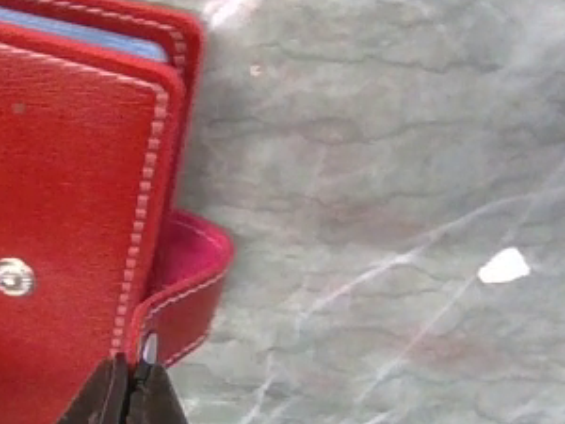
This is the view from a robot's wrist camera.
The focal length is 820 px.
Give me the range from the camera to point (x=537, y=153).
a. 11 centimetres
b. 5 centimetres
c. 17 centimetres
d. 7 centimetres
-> c.
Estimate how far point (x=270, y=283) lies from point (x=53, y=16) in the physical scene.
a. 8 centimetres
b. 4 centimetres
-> a.
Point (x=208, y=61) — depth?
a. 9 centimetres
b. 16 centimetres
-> b.
